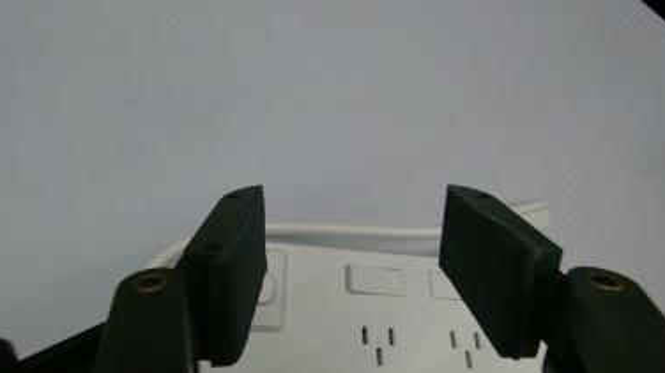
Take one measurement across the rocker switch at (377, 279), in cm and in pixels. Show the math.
True span: about 3.0 cm
Opposite edges: (345, 278), (403, 281)
Span in pixels = sqrt((403 - 345)^2 + (281 - 278)^2) = 58 px
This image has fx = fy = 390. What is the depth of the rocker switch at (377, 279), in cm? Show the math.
Depth = focal length * true span / span in pixels = 390 * 3.0 / 58 = 20.2 cm
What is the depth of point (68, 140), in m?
0.217
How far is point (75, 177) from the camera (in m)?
0.208
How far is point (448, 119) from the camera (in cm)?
29.3
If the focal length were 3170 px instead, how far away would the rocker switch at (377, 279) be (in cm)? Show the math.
Depth = focal length * true span / span in pixels = 3170 * 3.0 / 58 = 164.0 cm
